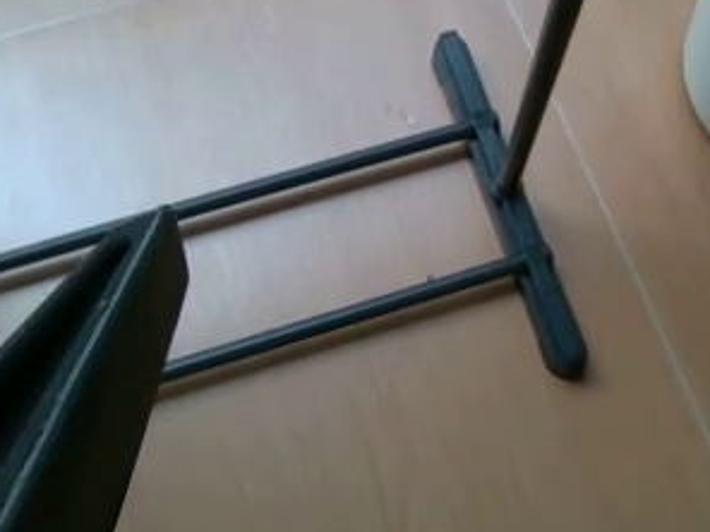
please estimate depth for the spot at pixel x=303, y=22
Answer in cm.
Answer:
93.4 centimeters
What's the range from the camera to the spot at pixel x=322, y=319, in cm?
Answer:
78.4 centimeters
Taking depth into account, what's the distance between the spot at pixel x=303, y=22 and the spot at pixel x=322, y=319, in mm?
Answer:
374 millimeters
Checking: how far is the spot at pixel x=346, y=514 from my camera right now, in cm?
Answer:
72.7 centimeters
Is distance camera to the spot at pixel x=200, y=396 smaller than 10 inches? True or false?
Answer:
False
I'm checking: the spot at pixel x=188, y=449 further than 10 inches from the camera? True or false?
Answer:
True
